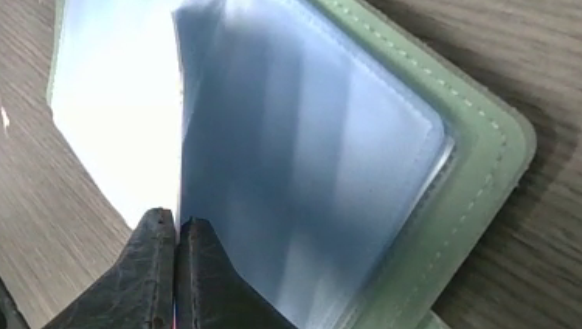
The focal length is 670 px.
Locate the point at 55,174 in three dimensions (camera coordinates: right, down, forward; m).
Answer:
(-0.098, 0.004, 0.268)

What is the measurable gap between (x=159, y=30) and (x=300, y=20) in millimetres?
50

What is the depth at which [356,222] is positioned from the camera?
0.428 feet

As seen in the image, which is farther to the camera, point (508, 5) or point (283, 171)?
point (283, 171)

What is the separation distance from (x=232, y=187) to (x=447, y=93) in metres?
0.059

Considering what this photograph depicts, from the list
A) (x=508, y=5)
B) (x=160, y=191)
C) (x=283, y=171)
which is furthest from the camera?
(x=160, y=191)

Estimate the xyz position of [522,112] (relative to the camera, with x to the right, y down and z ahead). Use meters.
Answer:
(0.035, -0.008, 0.111)

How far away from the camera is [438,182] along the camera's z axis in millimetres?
116

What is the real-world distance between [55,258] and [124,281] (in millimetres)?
198

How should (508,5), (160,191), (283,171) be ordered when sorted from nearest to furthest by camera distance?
(508,5) < (283,171) < (160,191)

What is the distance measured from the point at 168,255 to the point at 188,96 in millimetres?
56

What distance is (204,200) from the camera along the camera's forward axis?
0.532ft

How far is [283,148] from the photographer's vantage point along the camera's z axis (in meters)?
0.142

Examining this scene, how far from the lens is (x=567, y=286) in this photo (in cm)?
11.0

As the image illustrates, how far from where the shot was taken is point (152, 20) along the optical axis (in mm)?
171

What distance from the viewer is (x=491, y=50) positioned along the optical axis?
4.46 inches

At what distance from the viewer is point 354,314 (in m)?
0.135

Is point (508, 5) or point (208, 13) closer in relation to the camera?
point (508, 5)

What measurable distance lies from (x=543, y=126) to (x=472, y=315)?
36 mm

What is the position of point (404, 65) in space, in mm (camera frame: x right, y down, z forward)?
(19, -17, 120)

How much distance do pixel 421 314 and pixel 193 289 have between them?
4.8 centimetres

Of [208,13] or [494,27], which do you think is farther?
[208,13]

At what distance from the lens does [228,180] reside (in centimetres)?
15.6
